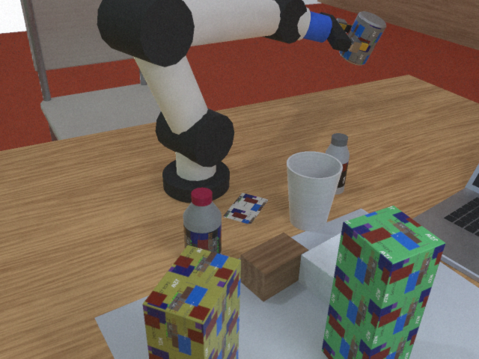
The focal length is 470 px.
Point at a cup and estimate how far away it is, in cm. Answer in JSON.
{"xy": [311, 191], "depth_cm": 75.3}
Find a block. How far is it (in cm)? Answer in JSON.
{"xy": [272, 265], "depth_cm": 65.4}
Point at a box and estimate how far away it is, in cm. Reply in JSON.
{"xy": [380, 286], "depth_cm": 46.1}
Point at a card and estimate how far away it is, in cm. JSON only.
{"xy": [245, 208], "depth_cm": 86.1}
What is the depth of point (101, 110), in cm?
170.7
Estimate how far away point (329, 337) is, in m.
0.57
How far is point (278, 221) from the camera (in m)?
0.83
